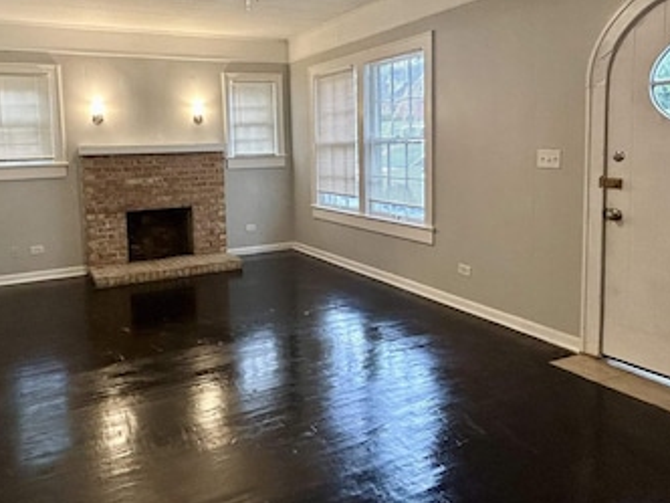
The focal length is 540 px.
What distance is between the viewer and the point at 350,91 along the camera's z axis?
17.9 ft

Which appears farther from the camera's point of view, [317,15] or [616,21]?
[317,15]

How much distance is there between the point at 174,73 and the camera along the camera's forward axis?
5.77m

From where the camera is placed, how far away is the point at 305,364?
3.41 meters

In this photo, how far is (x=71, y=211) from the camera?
17.9 ft

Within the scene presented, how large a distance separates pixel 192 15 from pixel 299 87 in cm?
171

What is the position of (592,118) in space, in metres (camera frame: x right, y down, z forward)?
(1.51, -0.82, 3.33)

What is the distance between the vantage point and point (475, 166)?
13.7 ft

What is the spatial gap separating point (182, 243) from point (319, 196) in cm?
168

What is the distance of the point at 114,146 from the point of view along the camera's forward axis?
5.48 m

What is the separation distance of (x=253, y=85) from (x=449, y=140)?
115 inches

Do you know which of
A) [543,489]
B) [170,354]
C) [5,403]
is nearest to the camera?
[543,489]

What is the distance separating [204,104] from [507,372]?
14.3ft

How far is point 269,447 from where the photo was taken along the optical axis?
2.52 m

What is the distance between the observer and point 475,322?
4.21 meters

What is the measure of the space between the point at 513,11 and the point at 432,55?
82cm

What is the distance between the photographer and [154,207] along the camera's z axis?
18.7 ft

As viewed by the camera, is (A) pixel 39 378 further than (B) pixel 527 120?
No

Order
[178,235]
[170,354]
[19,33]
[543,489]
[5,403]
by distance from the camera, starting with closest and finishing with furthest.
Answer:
[543,489], [5,403], [170,354], [19,33], [178,235]

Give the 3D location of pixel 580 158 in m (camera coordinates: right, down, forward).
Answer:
(1.47, -0.59, 3.45)

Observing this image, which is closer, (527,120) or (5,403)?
(5,403)

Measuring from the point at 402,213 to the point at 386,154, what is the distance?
1.92 feet

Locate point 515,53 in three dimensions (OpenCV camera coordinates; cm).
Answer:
(120, -137, 370)
